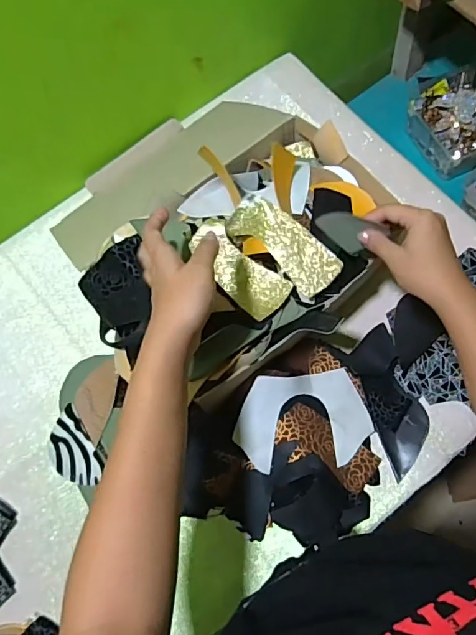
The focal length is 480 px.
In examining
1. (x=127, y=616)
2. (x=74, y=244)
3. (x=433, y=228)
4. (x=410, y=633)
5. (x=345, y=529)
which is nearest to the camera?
(x=410, y=633)

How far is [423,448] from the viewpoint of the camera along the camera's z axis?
0.536 metres

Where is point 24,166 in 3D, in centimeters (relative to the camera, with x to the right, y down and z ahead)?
(-26.0, -18.5, 66.4)

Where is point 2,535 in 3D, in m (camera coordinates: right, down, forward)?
(-0.258, 0.246, 0.562)

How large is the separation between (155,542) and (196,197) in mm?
371

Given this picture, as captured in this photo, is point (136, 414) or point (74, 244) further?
point (74, 244)

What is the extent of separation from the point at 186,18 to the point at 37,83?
0.197m

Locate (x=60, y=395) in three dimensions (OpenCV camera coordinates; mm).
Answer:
(-211, 99, 617)

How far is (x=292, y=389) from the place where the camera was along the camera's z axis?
1.816 ft

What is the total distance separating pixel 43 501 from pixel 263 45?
0.683 meters

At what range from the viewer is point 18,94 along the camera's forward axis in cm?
58.8

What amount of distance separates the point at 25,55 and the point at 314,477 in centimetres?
54.2

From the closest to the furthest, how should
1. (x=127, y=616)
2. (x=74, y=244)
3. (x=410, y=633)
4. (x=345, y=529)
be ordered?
(x=410, y=633)
(x=127, y=616)
(x=345, y=529)
(x=74, y=244)

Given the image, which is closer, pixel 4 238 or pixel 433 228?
pixel 433 228

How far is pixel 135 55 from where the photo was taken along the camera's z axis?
25.22 inches

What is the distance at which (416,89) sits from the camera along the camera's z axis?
88.1 cm

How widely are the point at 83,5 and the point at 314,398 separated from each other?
0.490 meters

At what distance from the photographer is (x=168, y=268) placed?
0.403m

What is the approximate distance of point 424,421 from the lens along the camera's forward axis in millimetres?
545

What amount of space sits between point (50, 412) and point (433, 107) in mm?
741

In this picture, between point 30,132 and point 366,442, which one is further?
point 30,132

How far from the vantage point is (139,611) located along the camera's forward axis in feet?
0.991

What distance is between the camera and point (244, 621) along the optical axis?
0.328 metres
